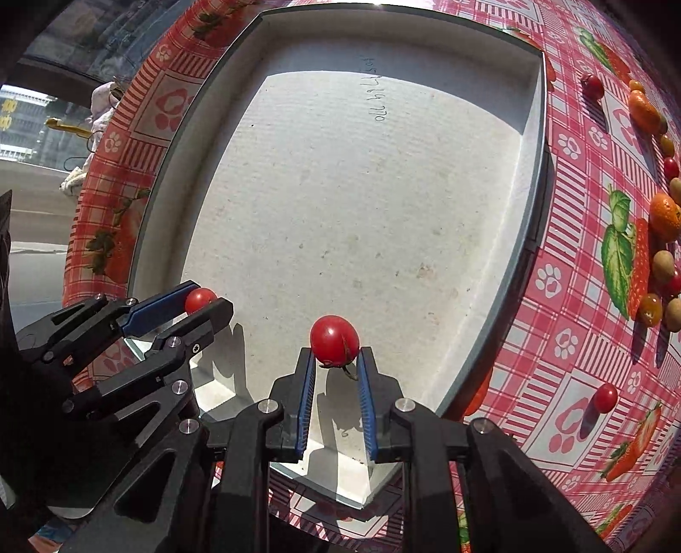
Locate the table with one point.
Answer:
(566, 272)

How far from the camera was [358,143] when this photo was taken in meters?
0.130

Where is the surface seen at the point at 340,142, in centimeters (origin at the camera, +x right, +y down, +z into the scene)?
(0.4, -8.5, 13.3)

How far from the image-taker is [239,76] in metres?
0.143

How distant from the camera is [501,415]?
0.390ft

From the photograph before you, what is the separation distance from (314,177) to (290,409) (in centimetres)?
11.9

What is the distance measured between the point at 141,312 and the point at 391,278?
13.9cm

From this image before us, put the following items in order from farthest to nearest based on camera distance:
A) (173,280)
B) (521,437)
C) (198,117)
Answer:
(173,280) > (198,117) > (521,437)

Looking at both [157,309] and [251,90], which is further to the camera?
[251,90]

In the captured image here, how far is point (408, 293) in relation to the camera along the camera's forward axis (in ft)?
0.423

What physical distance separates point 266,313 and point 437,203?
0.374 ft

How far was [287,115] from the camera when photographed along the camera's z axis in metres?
0.141

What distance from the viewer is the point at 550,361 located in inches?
4.29

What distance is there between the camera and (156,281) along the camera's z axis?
17.2 cm

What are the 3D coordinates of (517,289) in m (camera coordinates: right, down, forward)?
(0.098, 0.000, 0.115)

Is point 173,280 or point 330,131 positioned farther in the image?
point 173,280

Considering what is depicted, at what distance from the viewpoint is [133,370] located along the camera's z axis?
0.265ft

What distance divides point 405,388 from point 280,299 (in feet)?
0.284
